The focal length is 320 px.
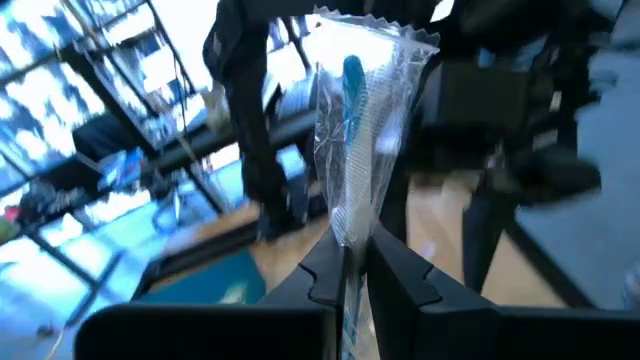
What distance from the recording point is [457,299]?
6.0 centimetres

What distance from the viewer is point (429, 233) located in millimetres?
519

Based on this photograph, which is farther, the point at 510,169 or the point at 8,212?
the point at 8,212

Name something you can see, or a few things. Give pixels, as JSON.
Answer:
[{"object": "clear-wrapped toothbrush", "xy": [352, 130]}]

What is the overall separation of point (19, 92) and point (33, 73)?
0.246 metres

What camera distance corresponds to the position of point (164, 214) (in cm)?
326.0

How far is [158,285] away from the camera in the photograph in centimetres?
73.0

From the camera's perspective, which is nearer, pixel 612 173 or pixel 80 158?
pixel 612 173

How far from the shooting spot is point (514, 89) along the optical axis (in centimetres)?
16.6

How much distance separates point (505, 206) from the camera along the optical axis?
0.208m

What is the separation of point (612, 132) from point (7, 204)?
11.692ft

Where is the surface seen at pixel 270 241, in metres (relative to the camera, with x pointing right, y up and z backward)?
(-0.111, -0.123, -0.684)

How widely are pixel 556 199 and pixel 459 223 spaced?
1.015ft

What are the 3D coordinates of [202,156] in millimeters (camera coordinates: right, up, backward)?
(-383, 85, -1027)

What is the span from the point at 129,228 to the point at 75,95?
1376 mm

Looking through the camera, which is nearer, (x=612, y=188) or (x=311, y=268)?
(x=311, y=268)

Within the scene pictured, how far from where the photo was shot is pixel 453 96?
169 millimetres

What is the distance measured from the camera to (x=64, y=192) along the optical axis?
7.003 ft
